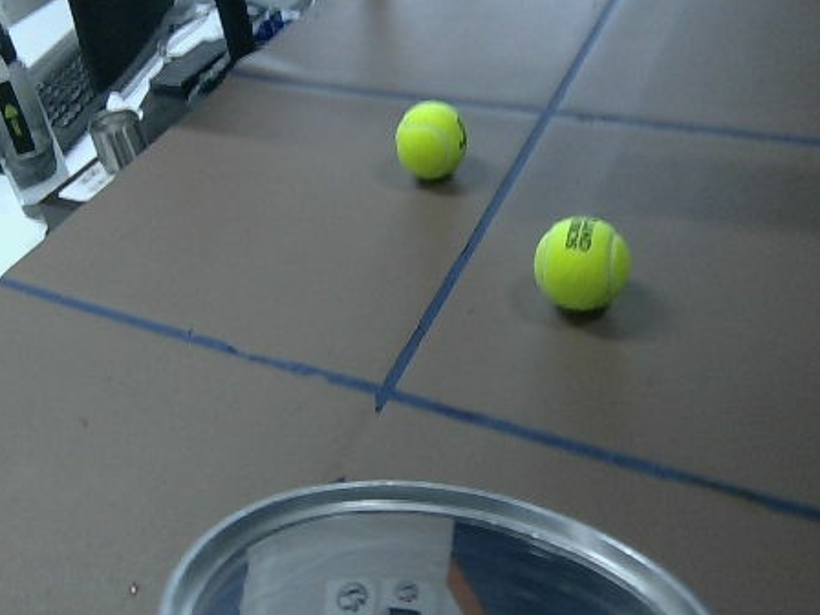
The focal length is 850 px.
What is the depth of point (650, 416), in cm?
56.0
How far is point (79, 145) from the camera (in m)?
1.15
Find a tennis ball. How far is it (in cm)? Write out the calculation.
Pixel: (582, 257)
Edges: (582, 216), (582, 310)
Size in the image = 310 - 216 = 94 px
Physical size ≈ 6.9 cm
Depth = focal length * physical size / size in the image = 850 * 6.9 / 94 = 62.4 cm
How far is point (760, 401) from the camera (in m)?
0.56
